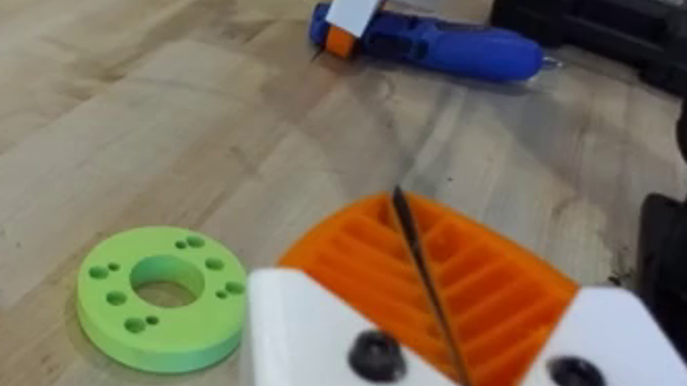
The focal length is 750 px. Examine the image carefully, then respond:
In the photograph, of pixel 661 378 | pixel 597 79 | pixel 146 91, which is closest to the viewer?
pixel 661 378

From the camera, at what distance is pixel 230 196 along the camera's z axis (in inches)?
18.82

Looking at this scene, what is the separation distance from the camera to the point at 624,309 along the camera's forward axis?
0.449ft

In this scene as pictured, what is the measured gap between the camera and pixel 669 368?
125mm

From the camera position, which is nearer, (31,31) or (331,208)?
(331,208)

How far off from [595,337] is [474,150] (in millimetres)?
475

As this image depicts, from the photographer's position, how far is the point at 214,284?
0.38m

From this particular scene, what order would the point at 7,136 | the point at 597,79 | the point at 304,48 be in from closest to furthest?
the point at 7,136 < the point at 304,48 < the point at 597,79

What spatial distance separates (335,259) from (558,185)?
1.524 ft

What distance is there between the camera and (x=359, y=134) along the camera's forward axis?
579 millimetres

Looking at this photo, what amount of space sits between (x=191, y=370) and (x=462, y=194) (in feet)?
0.85

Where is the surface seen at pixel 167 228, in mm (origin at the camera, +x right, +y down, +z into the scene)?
(-97, 20, 403)

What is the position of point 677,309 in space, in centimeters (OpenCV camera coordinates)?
(18.3, 6.4, 45.7)

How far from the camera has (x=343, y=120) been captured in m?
0.59

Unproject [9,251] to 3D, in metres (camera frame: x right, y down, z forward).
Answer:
(-0.183, 0.033, 0.388)

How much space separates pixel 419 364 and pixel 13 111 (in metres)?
0.46

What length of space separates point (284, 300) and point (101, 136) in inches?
15.98

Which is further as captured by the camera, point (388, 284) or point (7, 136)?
point (7, 136)

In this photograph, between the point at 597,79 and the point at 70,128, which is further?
the point at 597,79

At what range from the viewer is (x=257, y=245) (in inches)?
17.52

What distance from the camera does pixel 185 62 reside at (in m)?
0.62

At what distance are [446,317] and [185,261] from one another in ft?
0.89

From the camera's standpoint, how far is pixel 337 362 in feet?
0.38
